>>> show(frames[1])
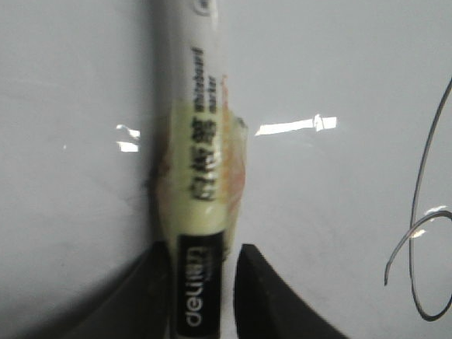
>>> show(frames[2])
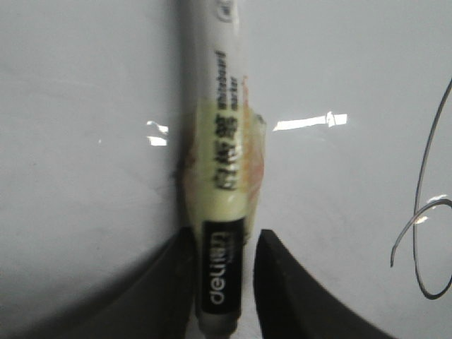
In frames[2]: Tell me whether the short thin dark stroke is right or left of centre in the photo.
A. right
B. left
A
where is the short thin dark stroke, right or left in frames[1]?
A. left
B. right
B
